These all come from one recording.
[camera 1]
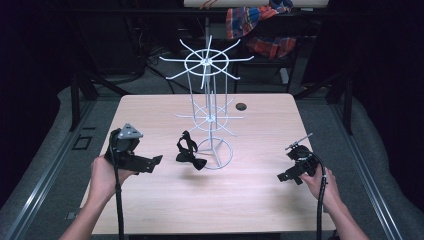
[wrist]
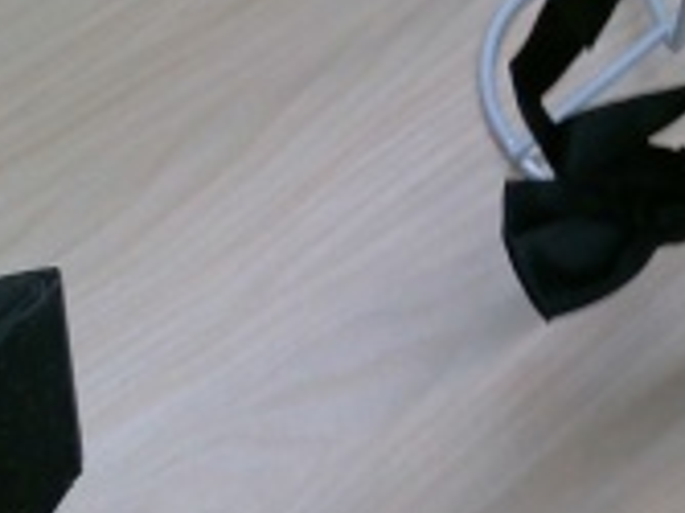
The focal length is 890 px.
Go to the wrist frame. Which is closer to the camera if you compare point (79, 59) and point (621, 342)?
point (621, 342)
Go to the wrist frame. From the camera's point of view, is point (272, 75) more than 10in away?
yes
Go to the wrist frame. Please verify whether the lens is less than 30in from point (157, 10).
yes
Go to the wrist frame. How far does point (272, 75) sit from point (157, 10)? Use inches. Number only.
2.5
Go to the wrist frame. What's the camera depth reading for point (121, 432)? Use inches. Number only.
11.9
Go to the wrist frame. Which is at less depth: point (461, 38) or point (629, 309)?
point (629, 309)
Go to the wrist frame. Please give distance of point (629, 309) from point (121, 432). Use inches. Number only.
7.0
